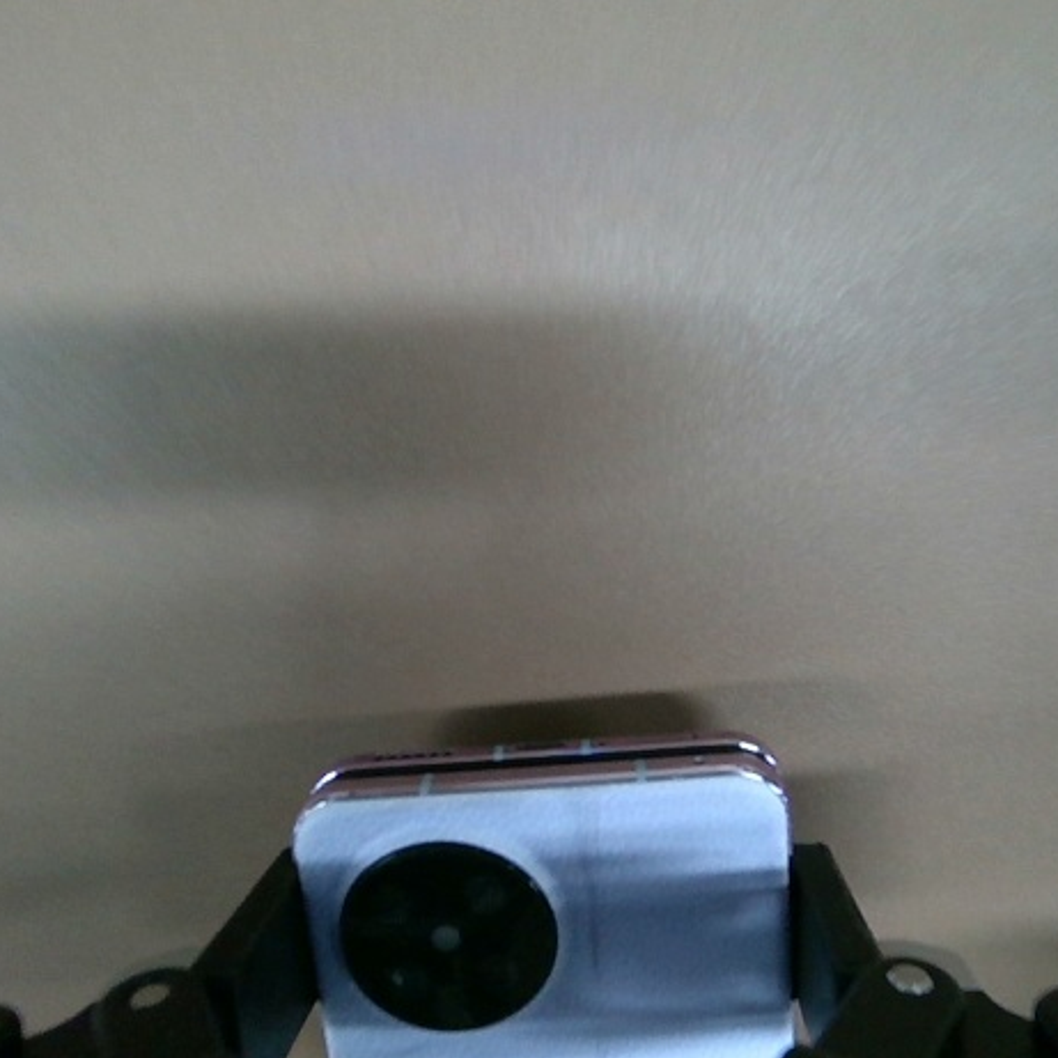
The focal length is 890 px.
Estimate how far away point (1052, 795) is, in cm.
16.8
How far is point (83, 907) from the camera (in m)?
0.16
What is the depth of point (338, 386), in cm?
14.7
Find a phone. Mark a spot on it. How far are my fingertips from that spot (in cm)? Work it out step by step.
Where the fingertips would meet: at (557, 871), depth ≈ 16.4 cm
Phone: at (547, 916), depth ≈ 12.6 cm
Forward = object depth − fingertip depth = 12.6 − 16.4 = -3.8 cm
Right of the fingertips ≈ 0.1 cm
Down from the fingertips ≈ -0.7 cm
Straight-line distance = √(forward² + right² + down²) = √((-3.8)² + 0.1² + (-0.7)²) = 3.9 cm
